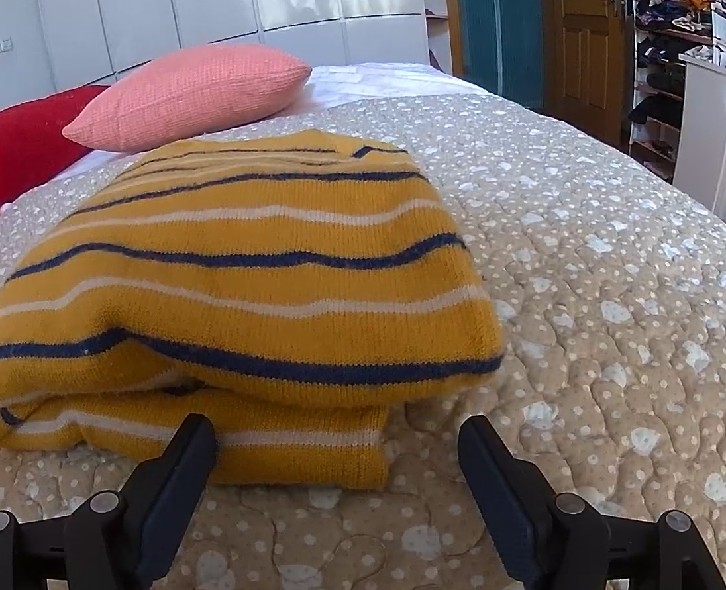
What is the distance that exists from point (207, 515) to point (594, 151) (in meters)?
0.459

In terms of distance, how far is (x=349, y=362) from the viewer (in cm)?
11.4

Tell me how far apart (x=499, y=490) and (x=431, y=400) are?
0.071m

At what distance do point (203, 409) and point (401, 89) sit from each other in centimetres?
75.0

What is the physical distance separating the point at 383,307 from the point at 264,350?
0.121 ft

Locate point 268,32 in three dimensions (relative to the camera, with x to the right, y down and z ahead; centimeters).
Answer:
(-51.8, -152.6, 196.6)

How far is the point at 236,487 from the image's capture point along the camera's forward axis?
12.8cm

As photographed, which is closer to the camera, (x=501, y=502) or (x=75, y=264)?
(x=501, y=502)

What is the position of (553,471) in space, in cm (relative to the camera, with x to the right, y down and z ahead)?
(6.6, 5.9, 11.9)

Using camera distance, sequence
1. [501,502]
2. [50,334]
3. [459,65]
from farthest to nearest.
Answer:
1. [459,65]
2. [50,334]
3. [501,502]

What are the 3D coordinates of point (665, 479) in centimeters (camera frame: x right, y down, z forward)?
(11.1, 6.4, 10.6)

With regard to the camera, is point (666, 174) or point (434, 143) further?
point (666, 174)

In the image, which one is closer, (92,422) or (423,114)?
(92,422)

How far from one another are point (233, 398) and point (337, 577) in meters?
0.066

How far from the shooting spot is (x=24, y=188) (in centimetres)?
59.6

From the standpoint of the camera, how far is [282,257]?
12.7 centimetres

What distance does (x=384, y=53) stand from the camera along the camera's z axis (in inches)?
86.81

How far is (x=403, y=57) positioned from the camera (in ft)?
7.382

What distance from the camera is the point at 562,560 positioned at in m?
0.054

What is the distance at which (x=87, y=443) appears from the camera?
13.5 centimetres

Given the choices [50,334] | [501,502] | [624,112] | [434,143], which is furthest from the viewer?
[624,112]

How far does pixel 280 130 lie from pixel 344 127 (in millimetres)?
90

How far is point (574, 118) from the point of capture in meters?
2.740
